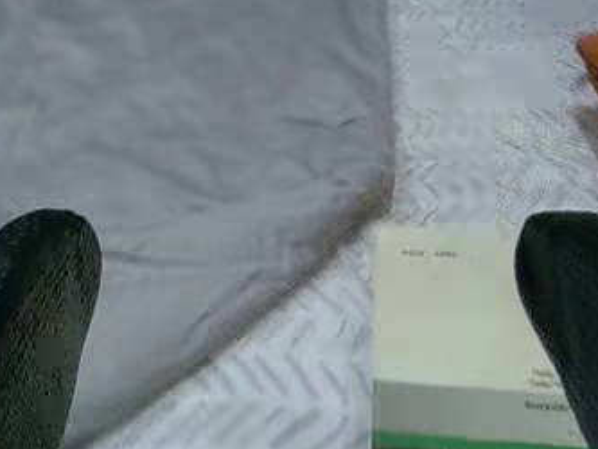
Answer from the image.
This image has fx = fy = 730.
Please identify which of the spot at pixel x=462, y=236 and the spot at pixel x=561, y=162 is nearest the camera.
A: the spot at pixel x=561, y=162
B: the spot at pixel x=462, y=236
B: the spot at pixel x=462, y=236
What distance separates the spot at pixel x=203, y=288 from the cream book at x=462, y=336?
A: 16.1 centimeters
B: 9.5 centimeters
A: 16.1 centimeters
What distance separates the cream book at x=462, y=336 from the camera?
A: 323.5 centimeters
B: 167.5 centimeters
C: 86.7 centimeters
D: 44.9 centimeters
D: 44.9 centimeters
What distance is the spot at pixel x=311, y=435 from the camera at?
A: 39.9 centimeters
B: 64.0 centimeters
A: 39.9 centimeters
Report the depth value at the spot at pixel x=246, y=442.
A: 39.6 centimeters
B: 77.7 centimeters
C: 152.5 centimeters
A: 39.6 centimeters
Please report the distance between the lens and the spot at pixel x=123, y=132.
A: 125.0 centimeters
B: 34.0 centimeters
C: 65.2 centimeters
C: 65.2 centimeters
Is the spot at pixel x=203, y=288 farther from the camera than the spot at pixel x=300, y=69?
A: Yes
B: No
B: No
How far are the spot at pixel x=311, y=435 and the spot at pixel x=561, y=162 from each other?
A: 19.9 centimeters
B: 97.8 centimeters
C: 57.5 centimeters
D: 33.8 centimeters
D: 33.8 centimeters
